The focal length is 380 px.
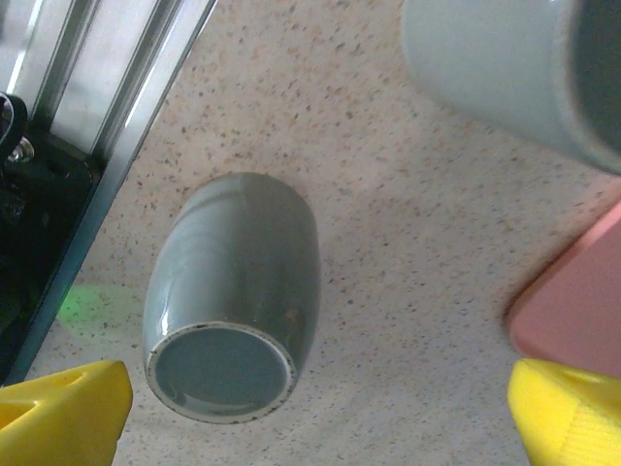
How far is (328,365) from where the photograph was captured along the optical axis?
0.274 meters

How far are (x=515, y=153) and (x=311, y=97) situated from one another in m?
0.115

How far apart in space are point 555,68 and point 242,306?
0.343 ft

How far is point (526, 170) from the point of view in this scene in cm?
21.0

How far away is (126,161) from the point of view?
0.644ft

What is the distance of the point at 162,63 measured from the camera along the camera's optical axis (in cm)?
17.5

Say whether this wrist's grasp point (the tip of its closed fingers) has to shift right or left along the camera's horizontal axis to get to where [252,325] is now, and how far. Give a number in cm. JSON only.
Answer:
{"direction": "left", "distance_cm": 2.0}

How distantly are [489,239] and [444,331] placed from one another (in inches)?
2.92

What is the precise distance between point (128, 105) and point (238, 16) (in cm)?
6.7

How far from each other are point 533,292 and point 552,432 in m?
0.191

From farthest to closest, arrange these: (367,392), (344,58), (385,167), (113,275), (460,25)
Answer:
(367,392)
(113,275)
(385,167)
(344,58)
(460,25)

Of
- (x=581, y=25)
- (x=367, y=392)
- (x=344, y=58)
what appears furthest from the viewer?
(x=367, y=392)

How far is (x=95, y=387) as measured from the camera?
0.260 feet

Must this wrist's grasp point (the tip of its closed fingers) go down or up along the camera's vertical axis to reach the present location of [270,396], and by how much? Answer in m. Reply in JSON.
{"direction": "down", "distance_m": 0.023}

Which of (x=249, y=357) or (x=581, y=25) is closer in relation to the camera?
(x=581, y=25)

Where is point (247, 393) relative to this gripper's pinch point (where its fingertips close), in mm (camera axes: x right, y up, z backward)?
(-24, -22, -43)

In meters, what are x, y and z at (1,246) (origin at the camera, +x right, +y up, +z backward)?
(-0.168, -0.005, -0.203)

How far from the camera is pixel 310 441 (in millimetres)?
314

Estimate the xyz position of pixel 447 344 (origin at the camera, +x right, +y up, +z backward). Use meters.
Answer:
(0.097, -0.076, -0.269)

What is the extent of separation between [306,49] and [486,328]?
0.215 m

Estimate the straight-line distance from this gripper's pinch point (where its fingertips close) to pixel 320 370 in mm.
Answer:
193

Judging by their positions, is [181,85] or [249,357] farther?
[181,85]

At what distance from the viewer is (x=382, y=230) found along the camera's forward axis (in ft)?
0.733

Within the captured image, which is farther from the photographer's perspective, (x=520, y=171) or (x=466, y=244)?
(x=466, y=244)

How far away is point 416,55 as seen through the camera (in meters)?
0.160

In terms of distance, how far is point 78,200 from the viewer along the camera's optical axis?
0.659 ft

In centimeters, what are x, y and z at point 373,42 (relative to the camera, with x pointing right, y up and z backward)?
(2.8, 9.1, -17.6)
